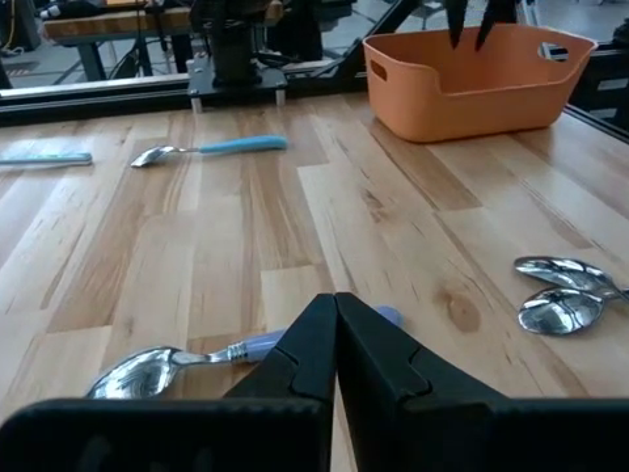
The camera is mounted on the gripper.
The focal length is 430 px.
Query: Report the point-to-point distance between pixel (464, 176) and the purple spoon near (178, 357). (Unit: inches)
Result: 10.9 in.
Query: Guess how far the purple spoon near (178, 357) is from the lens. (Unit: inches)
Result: 8.2 in.
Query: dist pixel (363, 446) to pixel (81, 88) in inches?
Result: 26.1 in.
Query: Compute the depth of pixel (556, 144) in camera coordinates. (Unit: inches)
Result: 16.4 in.
